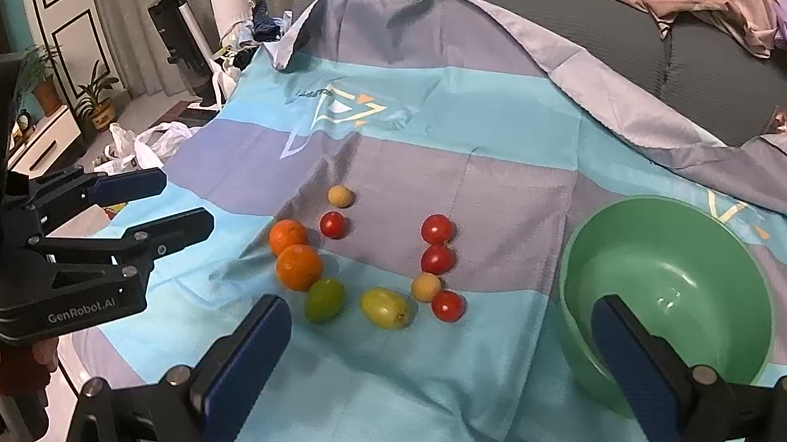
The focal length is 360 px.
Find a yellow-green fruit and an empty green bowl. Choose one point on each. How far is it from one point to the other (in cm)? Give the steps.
Yellow-green fruit: pixel (387, 309), depth ≈ 28.4 cm
Empty green bowl: pixel (679, 259), depth ≈ 30.2 cm
Difference across the image ≈ 28.3 cm
Depth difference = 30.2 - 28.4 = 1.8 cm
Total distance = sqrt(difference across the image^2 + depth difference^2) = sqrt(28.3^2 + 1.8^2) = 28.4 cm
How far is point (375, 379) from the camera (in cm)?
23.9
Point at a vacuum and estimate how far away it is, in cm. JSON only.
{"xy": [174, 12], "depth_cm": 93.8}
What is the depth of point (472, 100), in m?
0.56
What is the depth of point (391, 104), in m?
0.56
